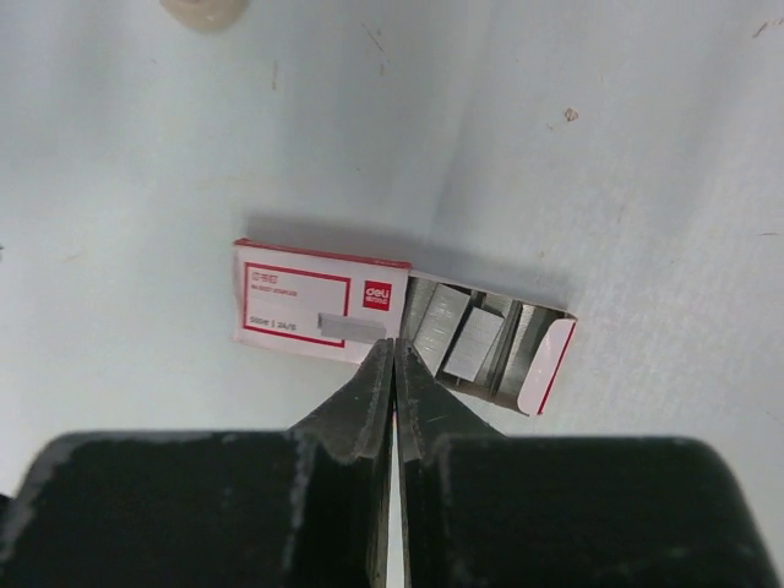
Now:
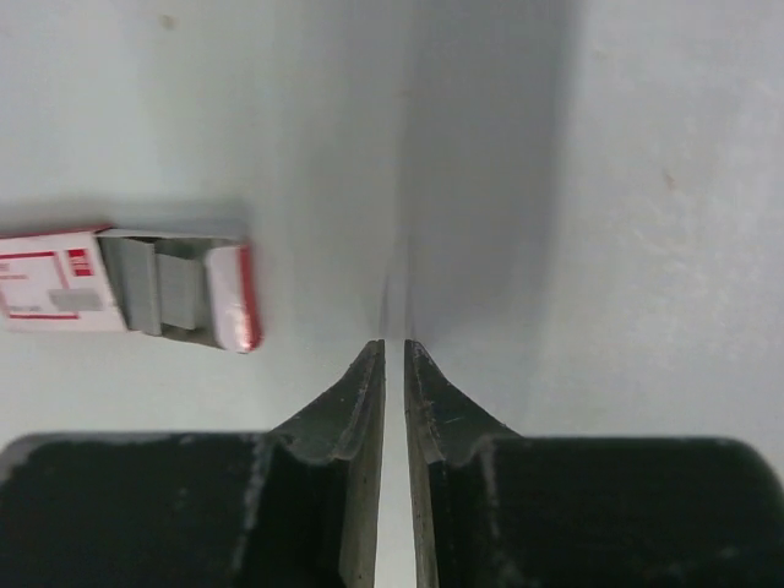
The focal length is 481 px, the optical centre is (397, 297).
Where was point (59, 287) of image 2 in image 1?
[336, 313]
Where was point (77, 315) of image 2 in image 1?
[341, 343]
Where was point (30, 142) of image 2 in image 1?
[353, 168]
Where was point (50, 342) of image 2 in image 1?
[263, 359]
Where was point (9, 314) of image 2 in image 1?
[244, 324]
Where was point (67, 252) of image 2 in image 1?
[365, 283]
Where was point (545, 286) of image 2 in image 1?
out of view
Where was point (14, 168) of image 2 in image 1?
[318, 186]
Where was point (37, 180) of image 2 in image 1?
[341, 203]
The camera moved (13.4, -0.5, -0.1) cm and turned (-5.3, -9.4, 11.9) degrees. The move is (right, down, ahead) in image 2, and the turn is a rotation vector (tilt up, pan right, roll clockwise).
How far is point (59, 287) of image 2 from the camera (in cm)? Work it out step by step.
Match in image 1: (336, 313)
Lens distortion: small
Without the rotation = (336, 313) rotated by (5.3, 9.4, -11.9) degrees = (415, 273)
Shift in x = 415 - 59 = 356 px
Pixels from centre = 415 - 397 = 18 px
Depth = (focal length * move right - pixels from centre * move ahead) / shift = (481 * 13.4 - 18 * (-0.1)) / 356 = (6445.4 - (-1.8)) / 356 = 6447.2 / 356 = 18.1 cm
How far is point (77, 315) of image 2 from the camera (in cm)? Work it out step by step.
Match in image 1: (341, 343)
Lens distortion: small
Without the rotation = (341, 343) rotated by (5.3, 9.4, -11.9) degrees = (426, 301)
Shift in x = 426 - 77 = 349 px
Pixels from centre = 426 - 397 = 29 px
Depth = (focal length * move right - pixels from centre * move ahead) / shift = (481 * 13.4 - 29 * (-0.1)) / 349 = (6445.4 - (-2.9)) / 349 = 6448.3 / 349 = 18.5 cm
